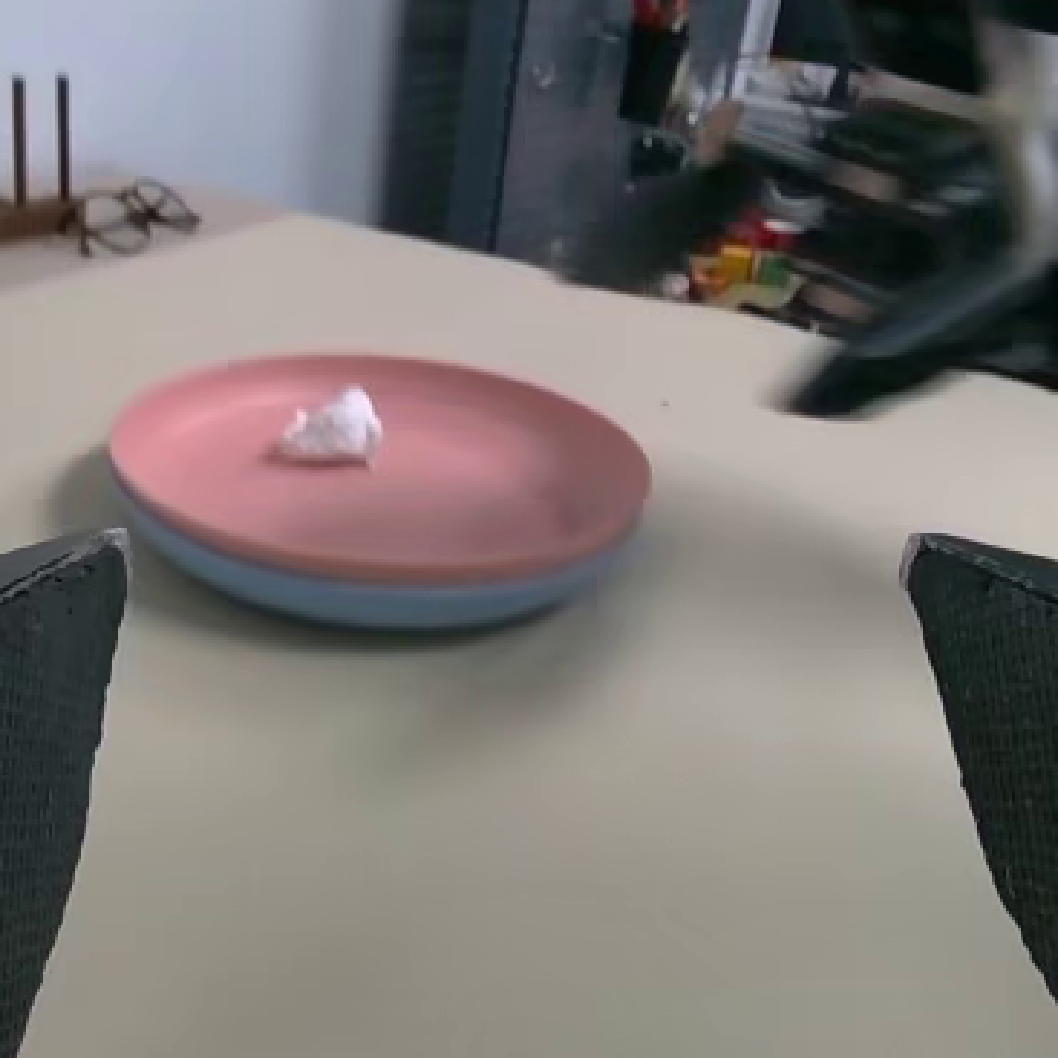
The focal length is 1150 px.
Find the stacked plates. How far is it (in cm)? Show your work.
Location: (373, 511)
Opposite edges: (117, 482), (644, 504)
Apparent size = √((644 − 117)² + (504 − 482)²) = 527 px
True size ≈ 17.8 cm
Depth = focal length × true size ÷ apparent size = 1150 × 17.8 ÷ 527 = 38.8 cm
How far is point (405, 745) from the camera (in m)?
0.309
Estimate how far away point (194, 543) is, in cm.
34.2
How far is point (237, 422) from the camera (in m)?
0.463
